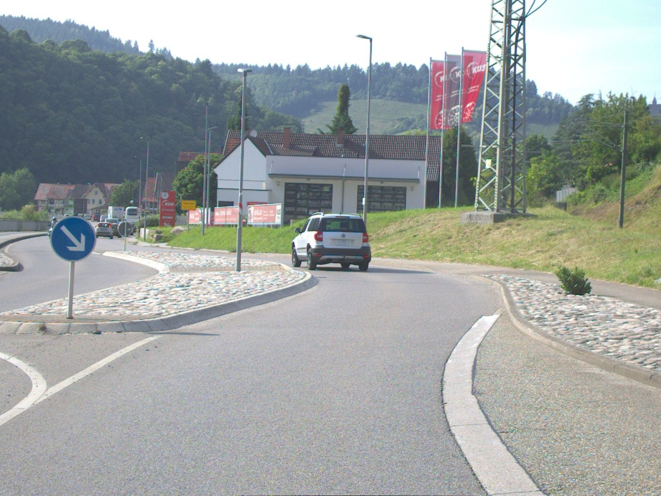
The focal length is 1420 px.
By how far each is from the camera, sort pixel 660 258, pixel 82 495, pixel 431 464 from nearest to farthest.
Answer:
pixel 82 495
pixel 431 464
pixel 660 258

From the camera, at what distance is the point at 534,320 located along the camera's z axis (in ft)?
63.2

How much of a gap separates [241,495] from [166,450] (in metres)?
1.58

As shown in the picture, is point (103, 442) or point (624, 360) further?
point (624, 360)

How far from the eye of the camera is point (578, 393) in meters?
12.0

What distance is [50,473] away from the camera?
332 inches

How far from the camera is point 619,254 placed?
3654 cm

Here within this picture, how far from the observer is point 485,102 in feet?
202

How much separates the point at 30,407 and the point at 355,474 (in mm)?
3824

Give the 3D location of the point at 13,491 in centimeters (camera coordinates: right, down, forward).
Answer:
(-173, 132, 775)

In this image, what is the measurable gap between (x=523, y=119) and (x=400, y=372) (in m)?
37.9

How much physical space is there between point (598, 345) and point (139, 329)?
242 inches

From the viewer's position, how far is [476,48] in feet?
199

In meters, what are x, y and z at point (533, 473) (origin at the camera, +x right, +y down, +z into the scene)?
(1.20, 1.32, 8.37)

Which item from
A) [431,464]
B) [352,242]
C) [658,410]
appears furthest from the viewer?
[352,242]

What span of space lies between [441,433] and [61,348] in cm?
695

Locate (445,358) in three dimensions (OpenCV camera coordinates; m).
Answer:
(1.24, 1.18, 15.25)

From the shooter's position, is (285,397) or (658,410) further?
(285,397)

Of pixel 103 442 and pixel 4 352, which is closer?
pixel 103 442

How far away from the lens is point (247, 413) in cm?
1095

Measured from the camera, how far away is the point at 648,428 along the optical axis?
10.2 m

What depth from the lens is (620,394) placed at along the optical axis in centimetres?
1205

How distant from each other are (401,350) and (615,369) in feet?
9.52
